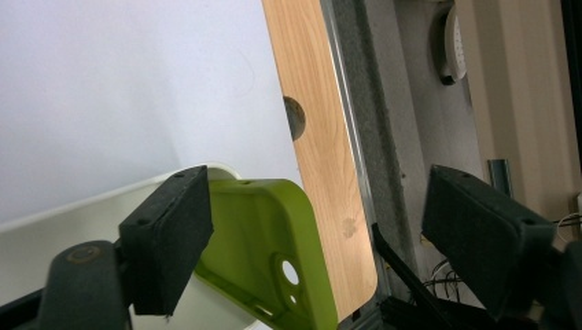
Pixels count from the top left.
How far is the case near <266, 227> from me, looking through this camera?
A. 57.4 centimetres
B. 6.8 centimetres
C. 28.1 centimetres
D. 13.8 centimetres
D
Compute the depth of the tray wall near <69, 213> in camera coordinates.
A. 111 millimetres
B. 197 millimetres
B
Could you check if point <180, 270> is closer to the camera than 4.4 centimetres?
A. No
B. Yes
A
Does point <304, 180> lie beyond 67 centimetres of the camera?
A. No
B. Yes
A
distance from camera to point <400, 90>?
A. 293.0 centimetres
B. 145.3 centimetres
B
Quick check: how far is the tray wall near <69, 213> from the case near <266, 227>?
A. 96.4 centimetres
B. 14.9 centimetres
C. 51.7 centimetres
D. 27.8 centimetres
B
